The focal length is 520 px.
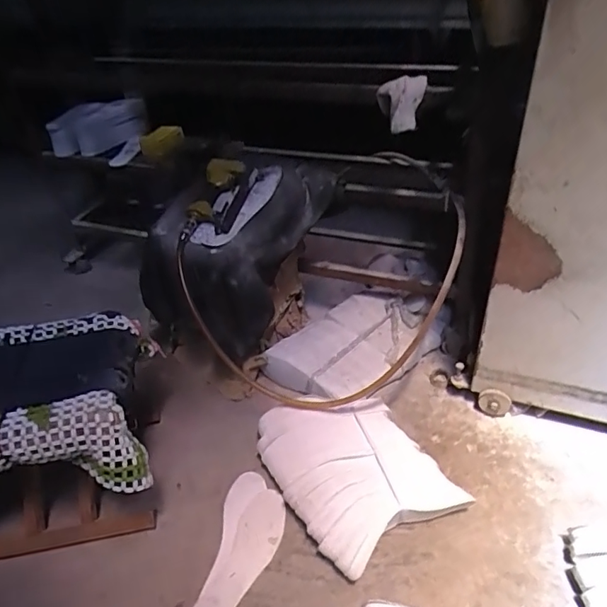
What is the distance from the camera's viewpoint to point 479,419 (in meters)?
1.105

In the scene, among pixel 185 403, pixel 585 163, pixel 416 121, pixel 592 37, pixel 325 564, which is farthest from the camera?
pixel 185 403

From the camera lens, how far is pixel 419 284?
1286mm

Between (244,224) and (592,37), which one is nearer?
(592,37)

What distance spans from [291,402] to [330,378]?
0.435 ft

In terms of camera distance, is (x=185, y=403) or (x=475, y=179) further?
(x=185, y=403)

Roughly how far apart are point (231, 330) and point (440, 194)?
0.587m

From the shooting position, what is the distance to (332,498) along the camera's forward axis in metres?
0.899

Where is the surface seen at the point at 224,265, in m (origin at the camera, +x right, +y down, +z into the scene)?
(-0.163, -0.078, 1.066)

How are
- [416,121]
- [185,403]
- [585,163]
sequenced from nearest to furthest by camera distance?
[585,163] → [416,121] → [185,403]

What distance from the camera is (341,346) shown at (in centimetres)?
124.9

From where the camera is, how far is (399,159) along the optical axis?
1.246 meters

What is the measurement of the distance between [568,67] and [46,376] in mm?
981

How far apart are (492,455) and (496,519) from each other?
139 mm

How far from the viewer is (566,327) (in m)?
0.942

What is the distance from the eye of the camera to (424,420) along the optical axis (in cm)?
111.2

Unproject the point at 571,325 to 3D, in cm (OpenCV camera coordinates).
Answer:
(48.7, 4.0, 93.7)

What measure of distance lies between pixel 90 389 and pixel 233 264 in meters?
0.370

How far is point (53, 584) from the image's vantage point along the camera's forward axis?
2.943 feet

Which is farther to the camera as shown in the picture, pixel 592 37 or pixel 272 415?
pixel 272 415

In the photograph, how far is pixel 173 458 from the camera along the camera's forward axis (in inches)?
42.91

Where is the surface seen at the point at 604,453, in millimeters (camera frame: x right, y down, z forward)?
(591, 294, 1014)

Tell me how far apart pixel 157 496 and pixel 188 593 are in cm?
22.5
